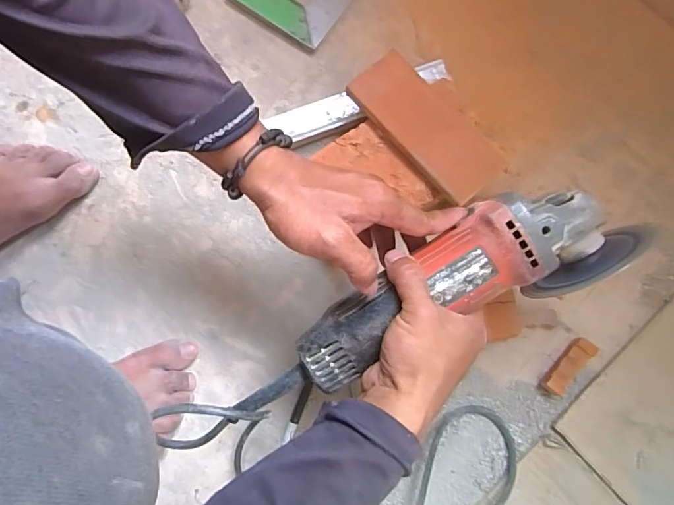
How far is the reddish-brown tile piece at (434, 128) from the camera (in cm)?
45.4
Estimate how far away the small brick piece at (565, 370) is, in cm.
45.8
